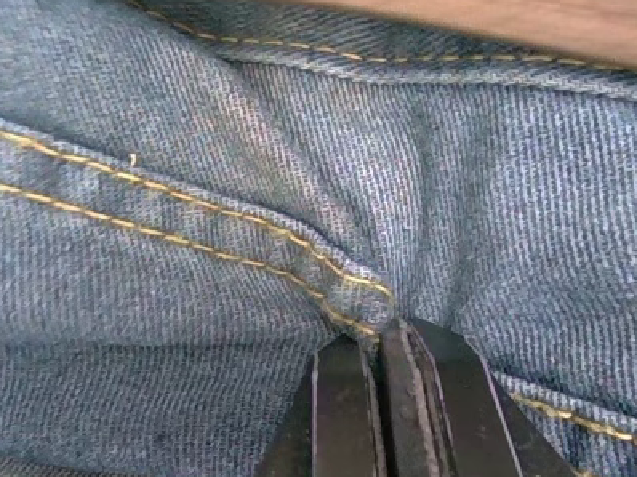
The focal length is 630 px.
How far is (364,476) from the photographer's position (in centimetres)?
6.1

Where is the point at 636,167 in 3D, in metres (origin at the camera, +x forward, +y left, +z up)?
(0.082, -0.043, 0.010)

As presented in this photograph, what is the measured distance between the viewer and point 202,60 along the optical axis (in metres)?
0.094

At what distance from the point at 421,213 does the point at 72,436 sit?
66 millimetres

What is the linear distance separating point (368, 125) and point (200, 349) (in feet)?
0.146

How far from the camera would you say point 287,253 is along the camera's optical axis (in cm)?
9.4

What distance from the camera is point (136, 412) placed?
97 mm

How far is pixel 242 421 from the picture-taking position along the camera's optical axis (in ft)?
0.309

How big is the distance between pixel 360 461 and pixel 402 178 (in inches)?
1.88

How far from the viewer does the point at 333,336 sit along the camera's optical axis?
94mm

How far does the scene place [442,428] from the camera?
0.066 meters

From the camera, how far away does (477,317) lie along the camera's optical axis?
0.092 m

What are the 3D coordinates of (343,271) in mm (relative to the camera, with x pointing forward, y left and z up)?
(93, -4, -5)

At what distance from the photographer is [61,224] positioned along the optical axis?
0.093 m

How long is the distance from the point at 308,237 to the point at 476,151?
28 mm

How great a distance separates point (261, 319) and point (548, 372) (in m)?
0.044

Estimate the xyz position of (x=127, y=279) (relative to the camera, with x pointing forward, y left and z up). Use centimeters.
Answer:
(9.4, 2.9, -0.6)

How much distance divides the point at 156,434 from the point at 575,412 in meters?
0.063
